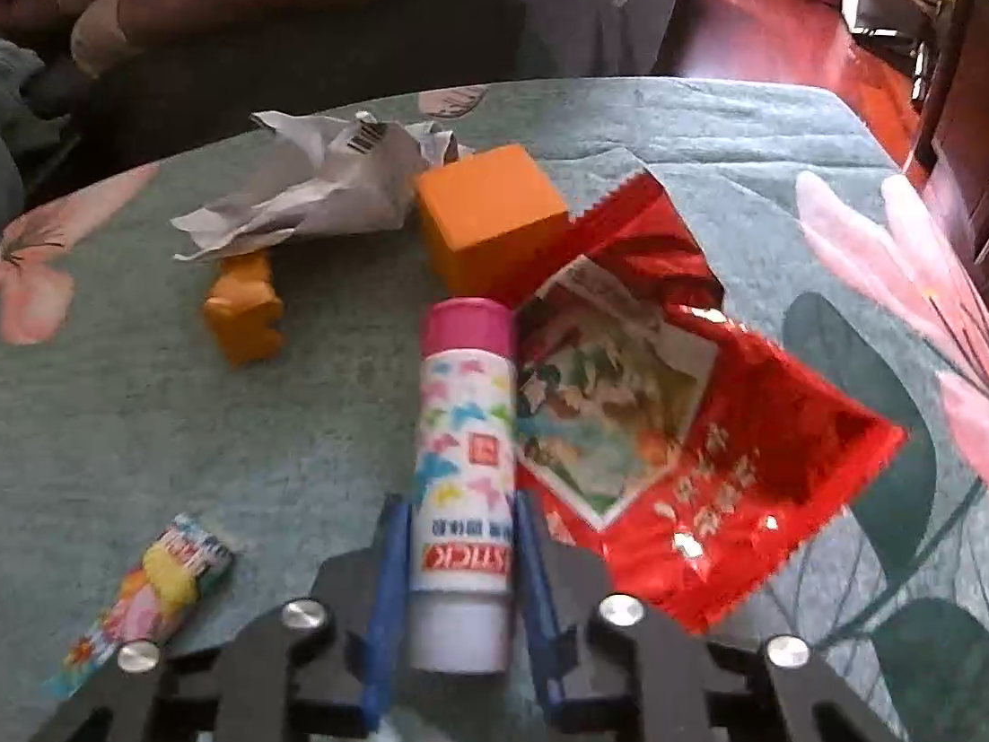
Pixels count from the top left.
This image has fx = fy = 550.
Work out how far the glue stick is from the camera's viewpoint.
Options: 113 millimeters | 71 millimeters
113 millimeters
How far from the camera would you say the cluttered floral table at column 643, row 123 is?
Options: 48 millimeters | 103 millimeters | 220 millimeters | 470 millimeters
220 millimeters
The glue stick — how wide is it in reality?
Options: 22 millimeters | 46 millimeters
22 millimeters
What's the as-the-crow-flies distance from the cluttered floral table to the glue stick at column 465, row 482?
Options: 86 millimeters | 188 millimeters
188 millimeters
